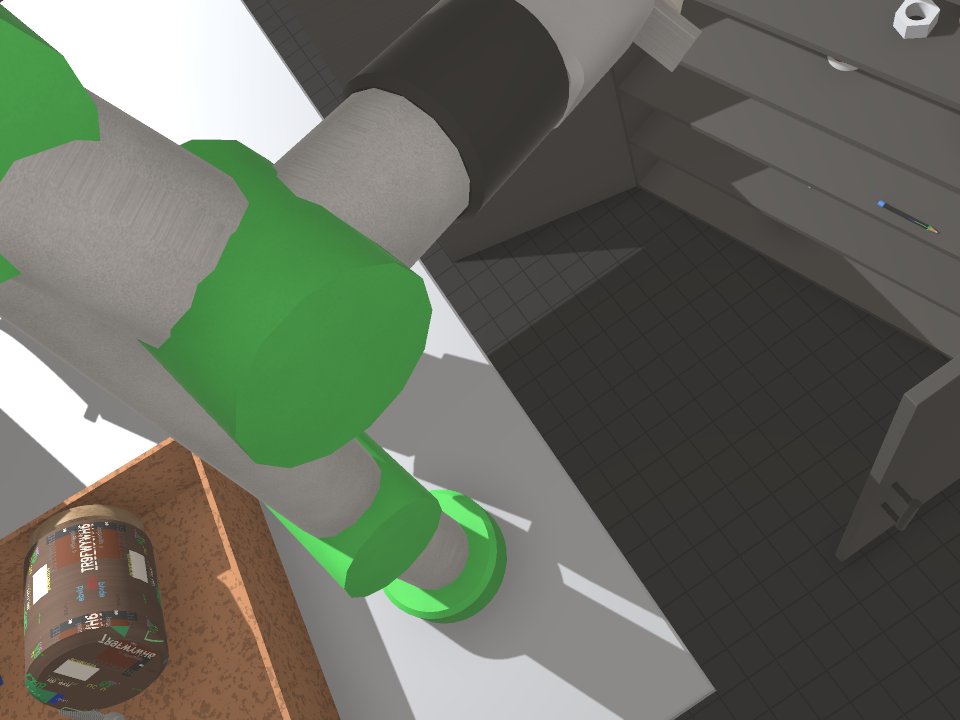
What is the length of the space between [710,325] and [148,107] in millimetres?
979

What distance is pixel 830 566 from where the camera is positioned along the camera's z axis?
132.2 cm

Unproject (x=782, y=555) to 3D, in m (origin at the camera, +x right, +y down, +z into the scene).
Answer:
(0.461, 0.298, 1.347)

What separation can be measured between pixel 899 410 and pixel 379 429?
429mm

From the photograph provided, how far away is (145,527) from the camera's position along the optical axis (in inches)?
28.03

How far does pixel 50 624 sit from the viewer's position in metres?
0.57

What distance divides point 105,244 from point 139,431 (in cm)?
58.4

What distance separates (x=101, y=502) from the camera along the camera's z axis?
2.203 feet

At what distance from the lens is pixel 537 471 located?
641 millimetres

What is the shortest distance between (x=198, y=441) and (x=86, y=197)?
0.466 feet

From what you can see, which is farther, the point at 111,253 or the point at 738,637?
the point at 738,637

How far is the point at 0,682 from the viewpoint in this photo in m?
0.69

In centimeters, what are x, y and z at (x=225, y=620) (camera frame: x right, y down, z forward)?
(-19.1, 19.5, 66.2)

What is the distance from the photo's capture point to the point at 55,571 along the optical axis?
0.60 m

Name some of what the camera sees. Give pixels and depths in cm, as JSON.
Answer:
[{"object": "jar", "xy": [91, 610], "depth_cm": 58.0}]

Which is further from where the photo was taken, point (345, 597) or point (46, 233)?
point (345, 597)

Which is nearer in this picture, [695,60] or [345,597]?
[345,597]

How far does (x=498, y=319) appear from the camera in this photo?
64.56 inches
